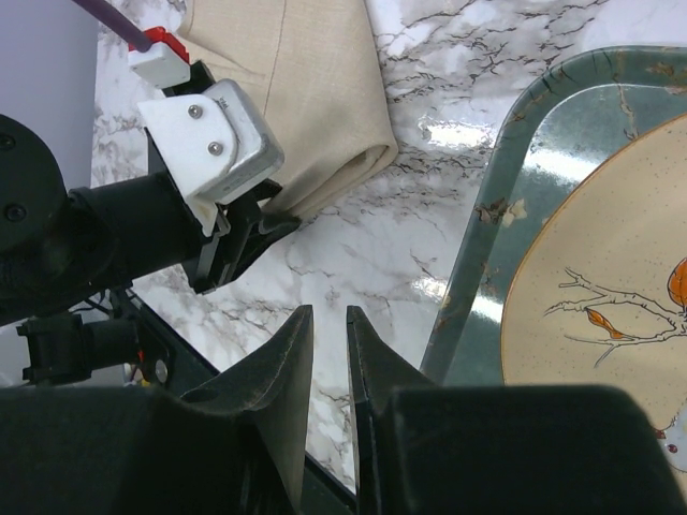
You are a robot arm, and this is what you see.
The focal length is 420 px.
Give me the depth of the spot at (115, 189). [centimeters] Approximately 22.8 cm.
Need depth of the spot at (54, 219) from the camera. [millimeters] That's 154 mm.
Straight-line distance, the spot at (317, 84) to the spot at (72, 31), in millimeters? My estimate is 539 mm.
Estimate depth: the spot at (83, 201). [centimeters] 21.8 cm.
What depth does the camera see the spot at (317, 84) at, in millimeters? Somewhere near 328 mm.
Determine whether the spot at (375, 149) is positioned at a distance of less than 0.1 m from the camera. no
